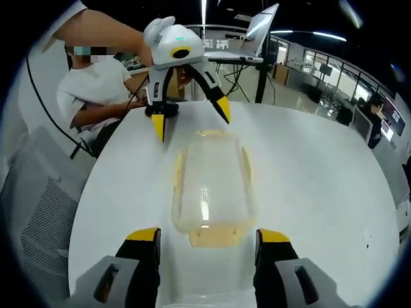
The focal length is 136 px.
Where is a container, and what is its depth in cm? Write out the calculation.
Position in the image: (210, 182)
Edges: (173, 189), (252, 189)
Apparent size = 252 - 173 = 79 px
Real size ≈ 11.7 cm
Distance from the camera = focal length × real size / apparent size = 136 × 11.7 / 79 = 20.1 cm
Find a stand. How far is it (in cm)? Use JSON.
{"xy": [262, 82], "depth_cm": 49.2}
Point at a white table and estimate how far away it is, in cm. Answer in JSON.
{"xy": [321, 186], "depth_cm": 19.0}
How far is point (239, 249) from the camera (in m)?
0.137
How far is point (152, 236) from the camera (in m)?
0.088
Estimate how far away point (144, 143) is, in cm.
26.0
